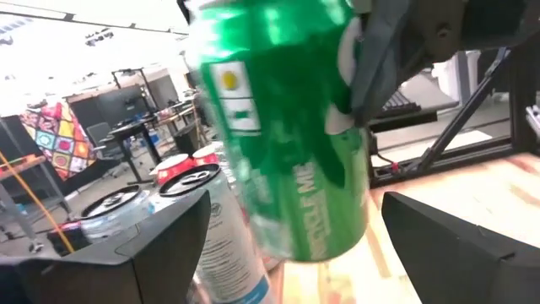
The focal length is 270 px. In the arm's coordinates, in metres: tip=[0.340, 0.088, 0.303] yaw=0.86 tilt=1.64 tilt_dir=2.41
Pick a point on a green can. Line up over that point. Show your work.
Green can: at (287, 143)
Where the gripper would land: (305, 224)
Gap right in the picture ≈ 0.004 m
Gap up in the picture ≈ -0.011 m, ignoring height (the point only appears above the landing spot because of the viewpoint)
Picture right, in the arm's axes = (cos(yaw), sin(yaw)) = (cos(0.86), sin(0.86)) = (0.652, 0.758)
Picture up, in the arm's axes = (-sin(yaw), cos(yaw)) = (-0.758, 0.652)
Move = gap right · picture right + gap up · picture up = 0.004 · (0.652, 0.758) + (-0.011) · (-0.758, 0.652) = (0.011, -0.004) m
Target = tip + move = (0.340, 0.088) + (0.011, -0.004) = (0.351, 0.084) m
Length of the move = √(0.011² + (-0.004)²) = 0.012 m
Lined up before moving (within 0.02 m)? 0.012 < 0.02, so yes
